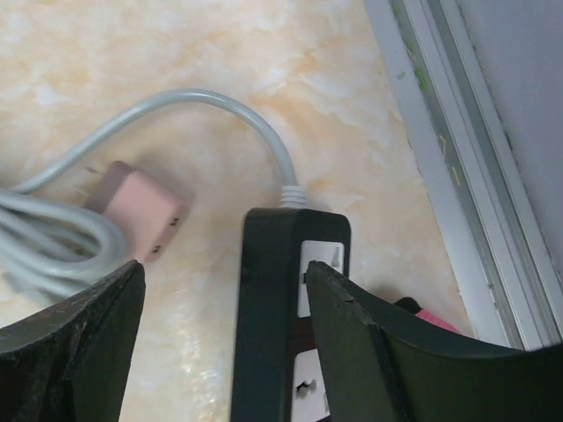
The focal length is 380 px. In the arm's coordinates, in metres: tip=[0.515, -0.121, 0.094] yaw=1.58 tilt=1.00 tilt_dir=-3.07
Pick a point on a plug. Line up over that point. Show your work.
Plug: pixel (129, 198)
Spot straight below the gripper: (234, 265)
Offset right in the image ≈ -0.059 m
Offset up in the image ≈ 0.036 m
Image right, in the arm's axes = (cos(yaw), sin(yaw)) = (cos(1.58), sin(1.58)) = (-0.009, 1.000)
Image up, in the arm's axes = (-sin(yaw), cos(yaw)) = (-1.000, -0.009)
Move = offset right × image right + offset up × image up = -0.059 × (-0.009, 1.000) + 0.036 × (-1.000, -0.009) = (-0.035, -0.059) m
Target = tip + move = (0.515, -0.121) + (-0.035, -0.059) = (0.480, -0.180) m
Distance to move = √((-0.035)² + (-0.059)²) = 0.069 m
Lined up before moving (within 0.02 m)? 0.069 ≥ 0.02, so no
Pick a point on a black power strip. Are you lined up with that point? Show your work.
Black power strip: pixel (293, 237)
Spot straight below the gripper: (234, 265)
Offset right in the image ≈ 0.027 m
Offset up in the image ≈ 0.011 m
Image right, in the arm's axes = (cos(yaw), sin(yaw)) = (cos(1.58), sin(1.58)) = (-0.009, 1.000)
Image up, in the arm's axes = (-sin(yaw), cos(yaw)) = (-1.000, -0.009)
Move = offset right × image right + offset up × image up = 0.027 × (-0.009, 1.000) + 0.011 × (-1.000, -0.009) = (-0.011, 0.027) m
Target = tip + move = (0.515, -0.121) + (-0.011, 0.027) = (0.504, -0.094) m
Distance to move = √((-0.011)² + 0.027²) = 0.029 m
Lined up (within 0.02 m)? 0.029 ≥ 0.02, so no
